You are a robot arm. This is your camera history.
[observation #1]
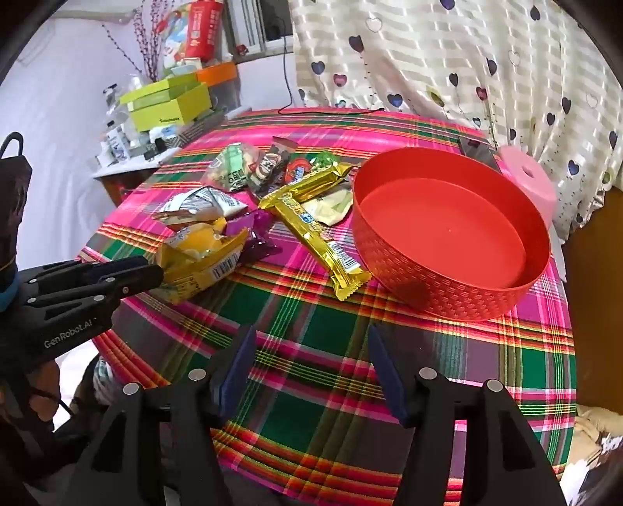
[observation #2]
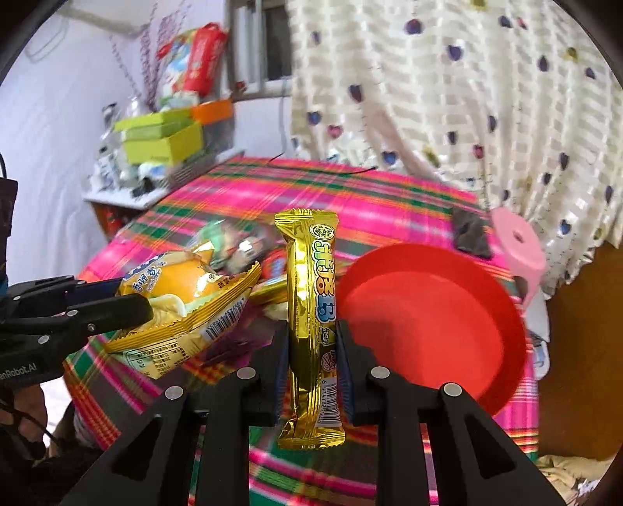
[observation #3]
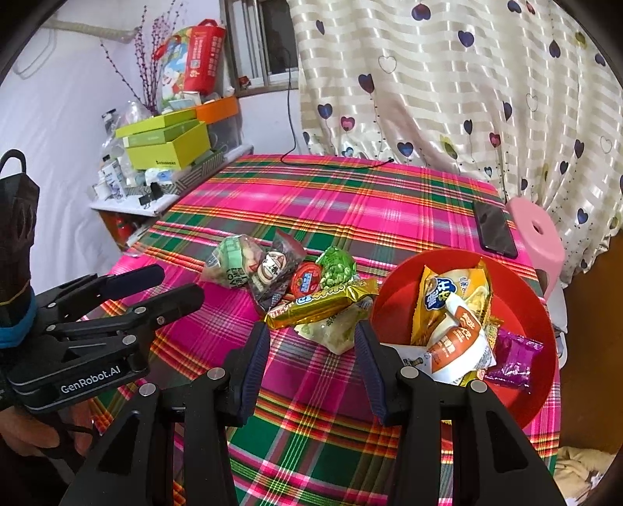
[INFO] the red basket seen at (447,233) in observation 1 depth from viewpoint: 22.6 centimetres.
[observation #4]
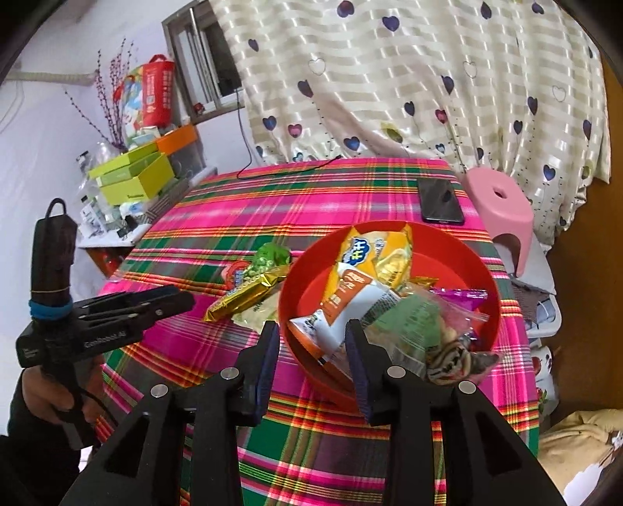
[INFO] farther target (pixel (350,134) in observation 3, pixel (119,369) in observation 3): Pixel (350,134) in observation 3.
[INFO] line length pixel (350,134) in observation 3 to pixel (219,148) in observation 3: 46.1 centimetres.
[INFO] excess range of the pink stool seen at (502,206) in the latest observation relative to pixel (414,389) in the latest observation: 36.5 centimetres.
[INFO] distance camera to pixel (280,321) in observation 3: 24.2 centimetres.
